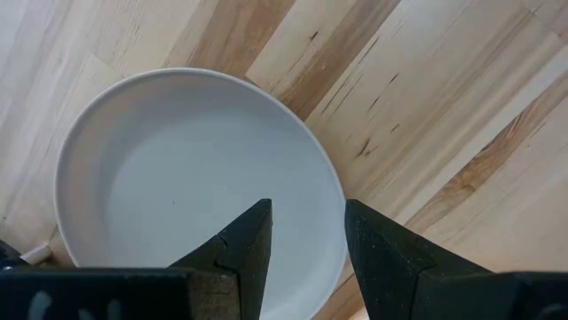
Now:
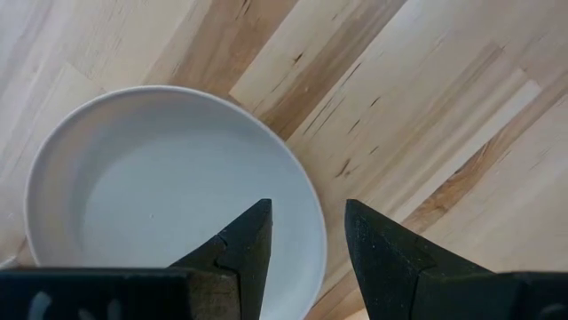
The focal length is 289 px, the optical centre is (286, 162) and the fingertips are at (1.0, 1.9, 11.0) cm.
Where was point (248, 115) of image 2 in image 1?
[266, 94]
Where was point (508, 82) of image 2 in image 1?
[541, 48]
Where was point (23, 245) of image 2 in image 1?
[54, 233]
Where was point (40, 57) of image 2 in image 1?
[64, 49]
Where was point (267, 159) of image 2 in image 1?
[286, 141]
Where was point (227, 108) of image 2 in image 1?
[245, 89]
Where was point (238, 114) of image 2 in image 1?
[256, 94]
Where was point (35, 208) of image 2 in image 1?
[63, 196]
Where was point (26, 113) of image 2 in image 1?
[52, 104]
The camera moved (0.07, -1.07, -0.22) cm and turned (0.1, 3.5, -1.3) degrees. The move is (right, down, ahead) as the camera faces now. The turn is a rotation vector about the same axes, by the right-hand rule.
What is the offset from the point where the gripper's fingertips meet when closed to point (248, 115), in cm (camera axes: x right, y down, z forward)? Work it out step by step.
Same point in image 1: (266, 94)
Lens distortion: small
Corrected for the turn = (266, 94) rotated by (-0.1, -3.5, 1.3) degrees = (250, 93)
Disparity in y = 93 − 115 = -22 px
Pixels from centre = 93 − 162 = -69 px
Depth = (focal length × move down − pixels from centre × move ahead) / disparity = (289 × (-1.07) − (-69) × (-0.22)) / (-22) = (-309.23 − 15.18) / (-22) = -324.41 / (-22) = 14.7 cm
Right of the camera = (x − centre x) × depth / focal length = (248 − 286) × 14.7 / 289 = -1.9 cm
Down from the camera = (y − centre y) × depth / focal length = (115 − 162) × 14.7 / 289 = -2.4 cm
From the fingertips = (right, down, depth) − fingertips = (-1.9, -2.4, 14.7) − (1.0, 1.9, 11.0) = (-2.9, -4.3, 3.7) cm
Between the fingers? no
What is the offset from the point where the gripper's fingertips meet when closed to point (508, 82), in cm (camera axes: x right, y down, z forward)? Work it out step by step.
Same point in image 1: (541, 48)
Lens distortion: small
Corrected for the turn = (541, 48) rotated by (-0.1, -3.5, 1.3) degrees = (513, 60)
Disparity in y = 60 − 82 = -22 px
Pixels from centre = 60 − 162 = -102 px
Depth = (focal length × move down − pixels from centre × move ahead) / disparity = (289 × (-1.07) − (-102) × (-0.22)) / (-22) = (-309.23 − 22.44) / (-22) = -331.67 / (-22) = 15.1 cm
Right of the camera ≈ 11.9 cm
Down from the camera ≈ -4.2 cm
From the fingertips = (right, down, depth) − fingertips = (11.9, -4.2, 15.1) − (1.0, 1.9, 11.0) = (10.9, -6.1, 4.1) cm
Between the fingers? no
